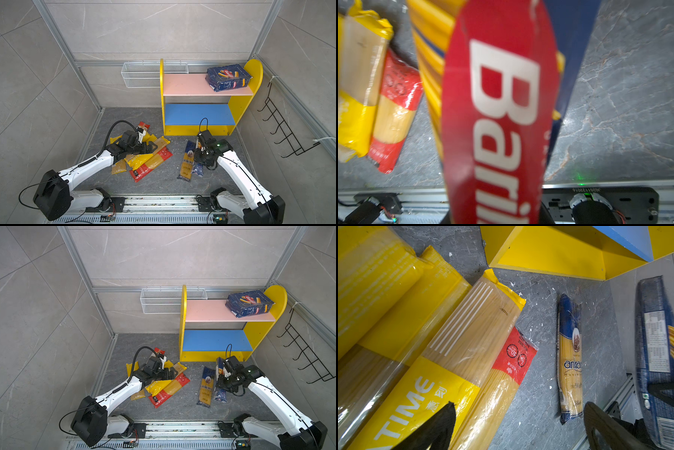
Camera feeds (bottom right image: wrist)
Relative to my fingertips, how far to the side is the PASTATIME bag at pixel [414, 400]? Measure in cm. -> left by 10.0cm
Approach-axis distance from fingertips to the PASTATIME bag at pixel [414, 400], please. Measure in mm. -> 27mm
